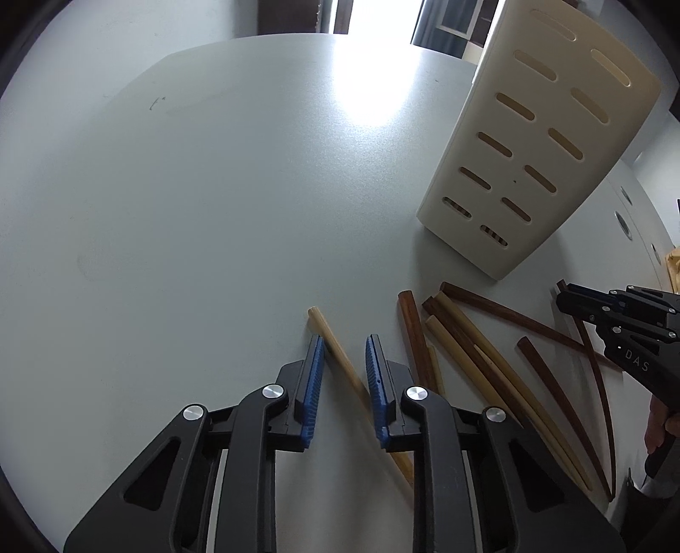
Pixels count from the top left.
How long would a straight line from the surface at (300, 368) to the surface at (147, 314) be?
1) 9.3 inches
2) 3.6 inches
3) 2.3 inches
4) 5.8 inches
2
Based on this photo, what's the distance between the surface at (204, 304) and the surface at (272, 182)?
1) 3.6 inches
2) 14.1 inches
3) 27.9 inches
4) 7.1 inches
1
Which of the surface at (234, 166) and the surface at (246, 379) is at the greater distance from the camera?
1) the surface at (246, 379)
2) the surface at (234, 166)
2
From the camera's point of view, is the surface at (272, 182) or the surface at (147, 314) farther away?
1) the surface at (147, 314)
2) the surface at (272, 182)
2
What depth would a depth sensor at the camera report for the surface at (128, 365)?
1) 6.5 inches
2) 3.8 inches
2
